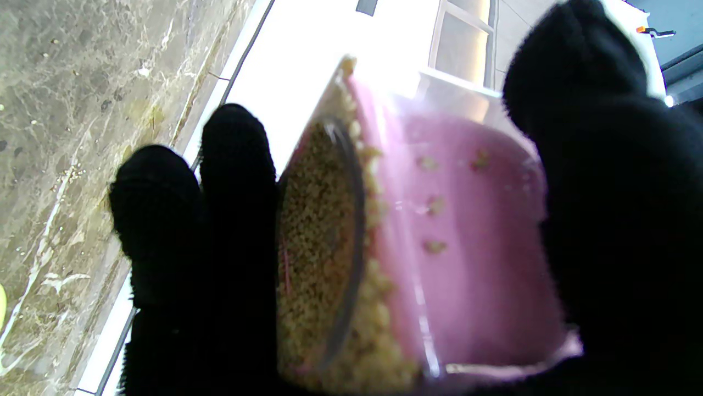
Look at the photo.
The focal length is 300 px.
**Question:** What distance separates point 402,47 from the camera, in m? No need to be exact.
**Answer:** The distance from the camera to point 402,47 is 0.59 m.

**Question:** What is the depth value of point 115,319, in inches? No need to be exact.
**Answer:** The distance between the lens and point 115,319 is 15 in.

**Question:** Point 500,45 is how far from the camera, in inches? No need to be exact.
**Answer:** The camera sees point 500,45 at a depth of 26 in.

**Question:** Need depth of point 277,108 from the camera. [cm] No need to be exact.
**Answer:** Seen from the camera, point 277,108 lies at a depth of 52 cm.

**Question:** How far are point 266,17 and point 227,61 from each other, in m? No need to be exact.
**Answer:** The distance of point 266,17 from point 227,61 is about 0.12 m.

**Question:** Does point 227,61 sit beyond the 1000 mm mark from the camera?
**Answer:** no

